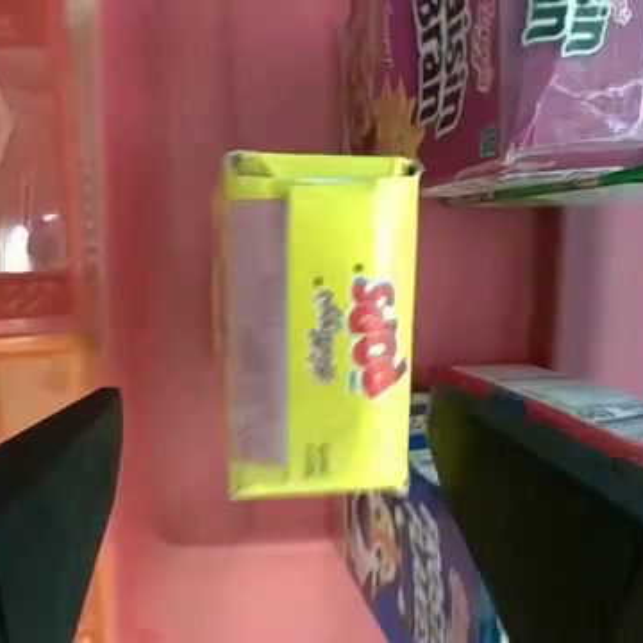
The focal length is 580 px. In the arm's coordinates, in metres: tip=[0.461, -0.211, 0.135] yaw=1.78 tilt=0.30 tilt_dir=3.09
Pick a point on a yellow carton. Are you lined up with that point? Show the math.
Yellow carton: pixel (318, 322)
Spot straight below the gripper: (283, 407)
Gap right in the picture: about 0.007 m
Gap up in the picture: about 0.018 m
Picture right, in the arm's axes = (cos(yaw), sin(yaw)) = (cos(1.78), sin(1.78)) = (-0.208, 0.978)
Picture up, in the arm's axes = (-sin(yaw), cos(yaw)) = (-0.978, -0.208)
Move = gap right * picture right + gap up * picture up = 0.007 * (-0.208, 0.978) + 0.018 * (-0.978, -0.208) = (-0.019, 0.003) m
Goal = tip + move = (0.461, -0.211) + (-0.019, 0.003) = (0.442, -0.208) m
Length of the move = sqrt((-0.019)^2 + 0.003^2) = 0.019 m
Lined up (within 0.02 m)? 0.019 < 0.02, so yes
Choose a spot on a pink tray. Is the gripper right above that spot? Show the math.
Pink tray: pixel (149, 268)
Spot straight below the gripper: (283, 407)
Gap right in the picture: about -0.035 m
Gap up in the picture: about 0.032 m
Picture right, in the arm's axes = (cos(yaw), sin(yaw)) = (cos(1.78), sin(1.78)) = (-0.208, 0.978)
Picture up, in the arm's axes = (-sin(yaw), cos(yaw)) = (-0.978, -0.208)
Move = gap right * picture right + gap up * picture up = -0.035 * (-0.208, 0.978) + 0.032 * (-0.978, -0.208) = (-0.024, -0.041) m
Goal = tip + move = (0.461, -0.211) + (-0.024, -0.041) = (0.437, -0.252) m
Length of the move = sqrt((-0.024)^2 + (-0.041)^2) = 0.048 m
Lined up (within 0.02 m)? 0.048 >= 0.02, so no
